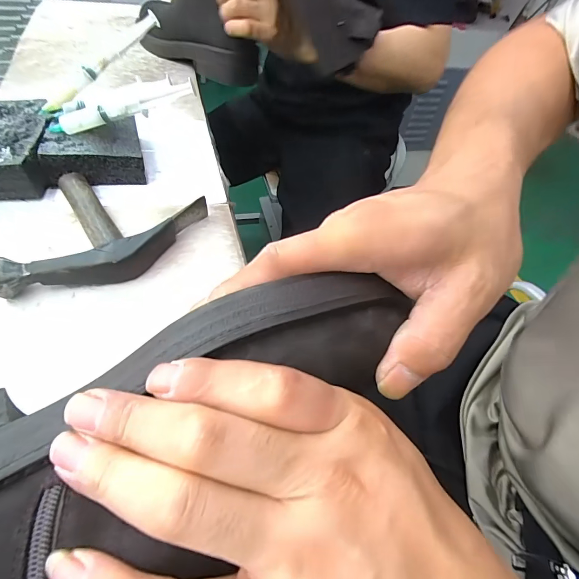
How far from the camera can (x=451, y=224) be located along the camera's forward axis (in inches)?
6.01

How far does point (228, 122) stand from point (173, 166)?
368mm

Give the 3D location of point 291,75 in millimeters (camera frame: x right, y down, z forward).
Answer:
(3, -457, 759)

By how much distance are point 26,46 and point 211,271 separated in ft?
1.792

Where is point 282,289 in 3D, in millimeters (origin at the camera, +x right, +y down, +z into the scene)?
(-3, 0, 150)

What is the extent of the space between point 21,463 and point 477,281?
0.191 meters

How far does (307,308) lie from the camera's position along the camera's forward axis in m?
0.148

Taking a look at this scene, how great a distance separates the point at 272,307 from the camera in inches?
5.69

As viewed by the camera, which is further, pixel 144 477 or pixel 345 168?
pixel 345 168

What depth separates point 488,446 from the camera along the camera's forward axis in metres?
0.316

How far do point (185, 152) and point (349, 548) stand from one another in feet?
1.527

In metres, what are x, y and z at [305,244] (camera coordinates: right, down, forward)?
(0.007, -0.019, 0.152)

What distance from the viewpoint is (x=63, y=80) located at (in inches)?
18.67

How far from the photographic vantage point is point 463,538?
0.412 ft

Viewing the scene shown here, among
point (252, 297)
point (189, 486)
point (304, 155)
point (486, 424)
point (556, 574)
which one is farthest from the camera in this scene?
point (304, 155)

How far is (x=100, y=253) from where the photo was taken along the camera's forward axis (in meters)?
0.259

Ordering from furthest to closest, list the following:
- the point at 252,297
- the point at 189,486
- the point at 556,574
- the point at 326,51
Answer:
the point at 326,51 → the point at 556,574 → the point at 252,297 → the point at 189,486

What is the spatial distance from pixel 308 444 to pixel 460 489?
25.4 cm

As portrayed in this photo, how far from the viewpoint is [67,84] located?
1.529 ft

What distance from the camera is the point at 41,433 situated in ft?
0.425

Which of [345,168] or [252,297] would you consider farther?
[345,168]

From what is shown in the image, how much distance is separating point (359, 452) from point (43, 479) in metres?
0.114

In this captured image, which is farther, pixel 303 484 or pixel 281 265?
pixel 281 265
